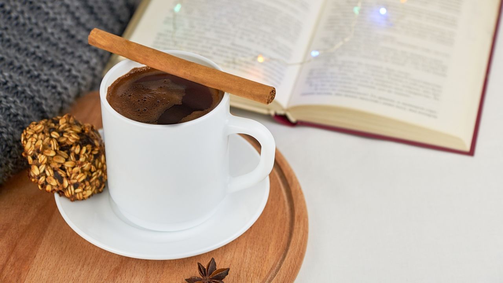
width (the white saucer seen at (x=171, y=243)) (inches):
5
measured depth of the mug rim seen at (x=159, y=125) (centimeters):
38
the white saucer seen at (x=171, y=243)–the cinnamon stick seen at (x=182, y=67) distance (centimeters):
11
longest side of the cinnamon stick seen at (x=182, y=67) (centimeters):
12
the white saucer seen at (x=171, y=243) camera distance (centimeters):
42
